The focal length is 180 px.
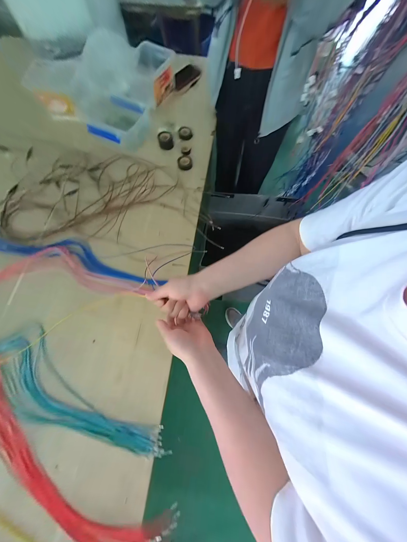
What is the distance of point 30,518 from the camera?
442mm

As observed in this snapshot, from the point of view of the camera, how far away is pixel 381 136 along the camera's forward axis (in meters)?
0.60

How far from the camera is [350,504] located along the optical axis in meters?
0.11

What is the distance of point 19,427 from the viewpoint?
0.48m

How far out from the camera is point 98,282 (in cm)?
57.8

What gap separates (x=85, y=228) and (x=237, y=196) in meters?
0.70

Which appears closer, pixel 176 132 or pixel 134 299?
pixel 134 299

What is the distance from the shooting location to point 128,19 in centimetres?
124.0

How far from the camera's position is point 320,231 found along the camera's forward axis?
27.5cm

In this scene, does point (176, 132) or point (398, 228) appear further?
point (176, 132)

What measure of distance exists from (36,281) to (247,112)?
0.95 metres

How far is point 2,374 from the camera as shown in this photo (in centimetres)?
50.7

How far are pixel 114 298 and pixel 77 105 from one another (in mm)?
781

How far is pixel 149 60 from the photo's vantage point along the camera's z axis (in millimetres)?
778

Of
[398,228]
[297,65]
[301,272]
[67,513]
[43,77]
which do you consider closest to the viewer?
[398,228]

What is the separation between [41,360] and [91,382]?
0.16m

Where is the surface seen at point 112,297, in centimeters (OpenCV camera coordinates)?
(-27.9, 8.2, 56.6)

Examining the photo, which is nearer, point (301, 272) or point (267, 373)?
point (267, 373)

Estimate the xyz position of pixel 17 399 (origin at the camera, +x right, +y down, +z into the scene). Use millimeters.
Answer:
(-501, 348, 495)

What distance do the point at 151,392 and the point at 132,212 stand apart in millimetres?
579

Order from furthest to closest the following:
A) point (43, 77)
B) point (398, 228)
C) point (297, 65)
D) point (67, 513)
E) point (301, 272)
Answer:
point (43, 77)
point (297, 65)
point (67, 513)
point (301, 272)
point (398, 228)

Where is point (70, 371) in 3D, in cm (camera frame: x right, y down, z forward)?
(-37.1, 28.0, 51.1)

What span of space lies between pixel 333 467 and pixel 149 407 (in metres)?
0.49
